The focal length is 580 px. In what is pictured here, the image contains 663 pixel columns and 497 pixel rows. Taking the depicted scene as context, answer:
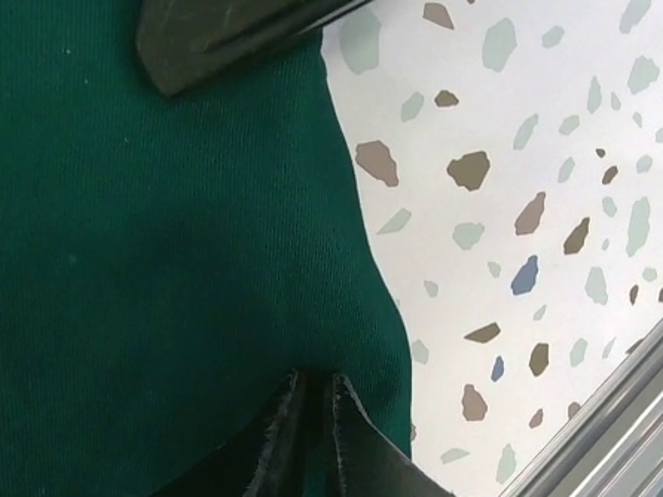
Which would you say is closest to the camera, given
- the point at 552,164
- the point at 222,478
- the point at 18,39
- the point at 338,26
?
the point at 222,478

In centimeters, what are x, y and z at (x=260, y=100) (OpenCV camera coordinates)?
(-1.7, -3.5, 14.3)

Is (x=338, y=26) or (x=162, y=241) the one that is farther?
(x=338, y=26)

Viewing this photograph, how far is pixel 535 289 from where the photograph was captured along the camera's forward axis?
0.25 metres

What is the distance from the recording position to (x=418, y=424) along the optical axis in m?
0.24

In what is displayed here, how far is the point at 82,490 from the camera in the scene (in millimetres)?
147

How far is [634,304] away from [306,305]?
20.8 cm

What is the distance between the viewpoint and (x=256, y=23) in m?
0.11

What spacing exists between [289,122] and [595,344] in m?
0.20

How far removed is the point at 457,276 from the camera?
23.0 cm

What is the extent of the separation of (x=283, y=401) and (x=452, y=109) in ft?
0.45

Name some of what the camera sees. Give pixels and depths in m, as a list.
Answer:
- green cloth (88,223): 0.140 m

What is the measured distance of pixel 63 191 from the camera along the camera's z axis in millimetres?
137

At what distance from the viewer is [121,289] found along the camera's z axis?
0.475ft

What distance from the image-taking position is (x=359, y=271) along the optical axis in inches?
5.85

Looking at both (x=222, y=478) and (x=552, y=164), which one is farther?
(x=552, y=164)

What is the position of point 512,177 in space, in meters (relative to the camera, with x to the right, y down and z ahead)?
(0.073, -0.028, 0.233)

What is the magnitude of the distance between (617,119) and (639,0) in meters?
0.05
